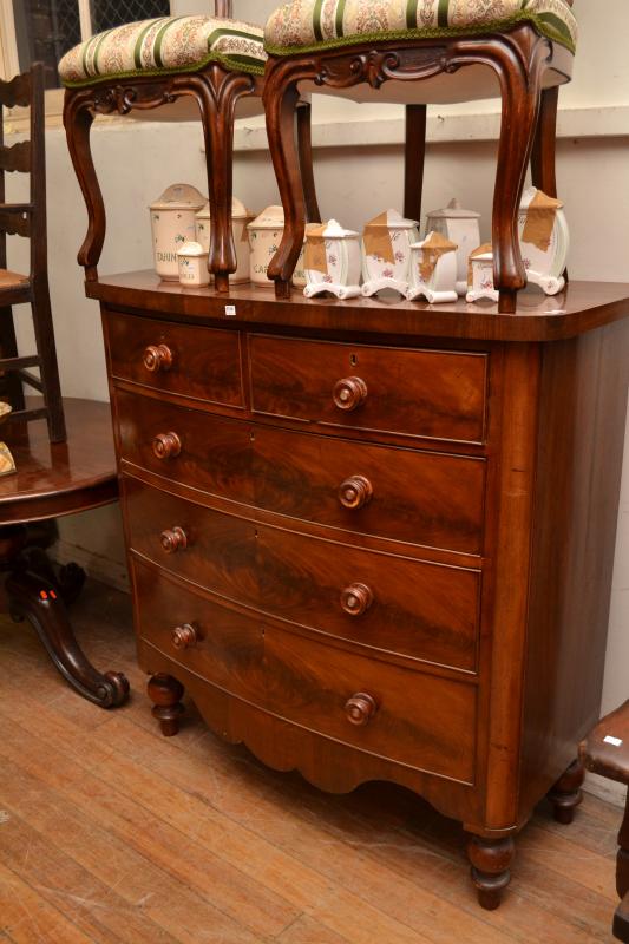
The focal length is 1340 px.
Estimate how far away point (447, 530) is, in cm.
252.2
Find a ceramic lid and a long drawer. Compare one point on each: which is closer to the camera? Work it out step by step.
Ceramic lid: at (179, 198), depth: about 305.0 cm
Long drawer: at (314, 476), depth: about 266.6 cm
Depths: 266.6 < 305.0
Closer: long drawer
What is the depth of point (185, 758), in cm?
331.3
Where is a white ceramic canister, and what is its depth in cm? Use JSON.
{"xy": [174, 225], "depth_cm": 303.6}
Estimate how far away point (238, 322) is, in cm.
269.4
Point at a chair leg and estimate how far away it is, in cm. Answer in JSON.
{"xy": [513, 175], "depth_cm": 234.1}
